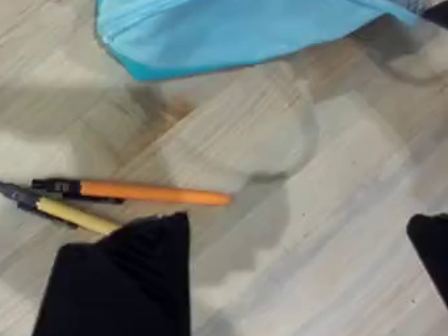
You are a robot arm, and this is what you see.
[request] Tell me the distance between the camera and the orange pen seen at (x=137, y=195). Report lengths in centimeters. No need to be exact.
[reply] The orange pen seen at (x=137, y=195) sits about 34 centimetres away.
[request] Between the spot at (x=149, y=184) and the bag seen at (x=236, y=12), which is further from where the shot was taken?
[reply] That's the spot at (x=149, y=184).
[request] What depth would a depth sensor at the camera report for the yellow pen seen at (x=71, y=215)? Report lengths in centimeters. No need to be exact.
[reply] Its depth is about 33 centimetres.
[request] What's the range from the camera to the spot at (x=12, y=319)? Report lengths in centimeters. No need to be exact.
[reply] Somewhere near 32 centimetres.
